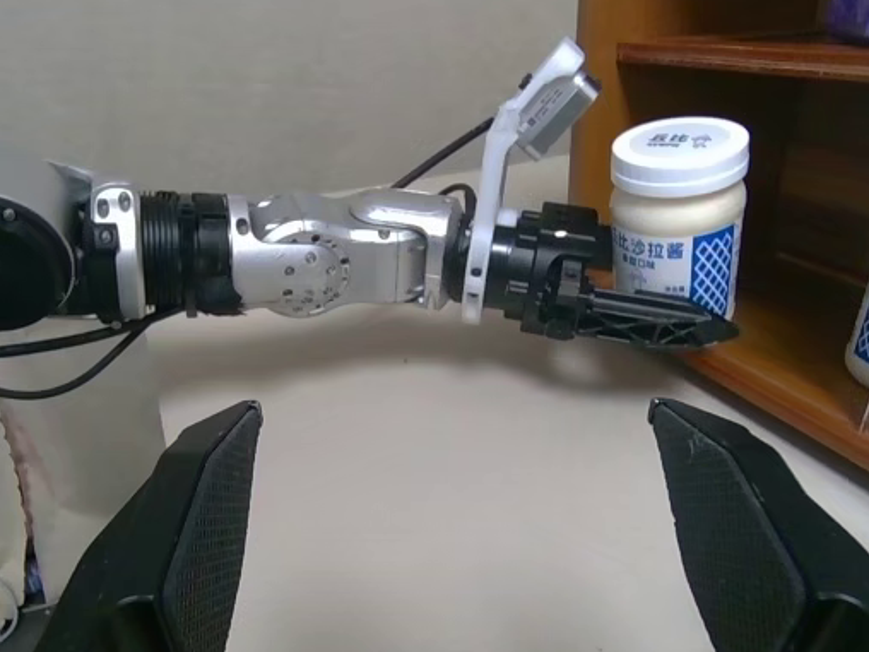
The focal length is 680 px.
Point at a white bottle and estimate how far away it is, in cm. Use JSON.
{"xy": [678, 170], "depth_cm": 27.7}
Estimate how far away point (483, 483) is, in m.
0.32
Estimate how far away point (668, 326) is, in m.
0.30
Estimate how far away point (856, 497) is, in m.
0.28
